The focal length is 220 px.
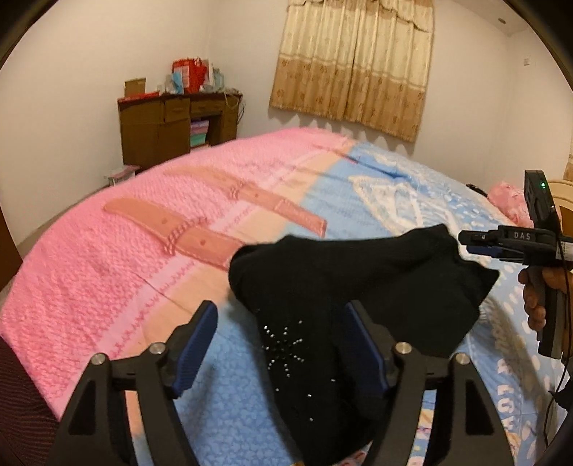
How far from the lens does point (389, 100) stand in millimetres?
1649

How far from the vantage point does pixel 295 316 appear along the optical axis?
0.432 feet

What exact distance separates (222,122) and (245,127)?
0.384 meters

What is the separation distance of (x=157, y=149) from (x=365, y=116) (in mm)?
1815

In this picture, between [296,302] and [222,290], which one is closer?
[296,302]

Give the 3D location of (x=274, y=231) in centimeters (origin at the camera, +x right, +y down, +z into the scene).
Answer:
(-1.4, -0.2, 25.4)

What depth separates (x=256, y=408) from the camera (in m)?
0.110

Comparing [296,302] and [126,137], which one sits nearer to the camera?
[296,302]

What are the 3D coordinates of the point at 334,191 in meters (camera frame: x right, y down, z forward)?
(0.087, -0.075, 0.388)

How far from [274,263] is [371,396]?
0.110 m

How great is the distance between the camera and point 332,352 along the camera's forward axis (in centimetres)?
11.8

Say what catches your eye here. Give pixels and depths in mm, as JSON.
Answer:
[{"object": "bed", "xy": [105, 259], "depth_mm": 164}, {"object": "black pants", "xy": [344, 288], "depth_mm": 158}]

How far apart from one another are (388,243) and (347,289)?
8.9 centimetres

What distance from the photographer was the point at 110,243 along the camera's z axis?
0.591 feet

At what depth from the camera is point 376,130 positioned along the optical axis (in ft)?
6.191

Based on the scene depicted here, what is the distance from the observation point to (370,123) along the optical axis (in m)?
1.822

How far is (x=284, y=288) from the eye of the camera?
14.4cm

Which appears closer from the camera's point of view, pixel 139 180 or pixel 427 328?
pixel 427 328
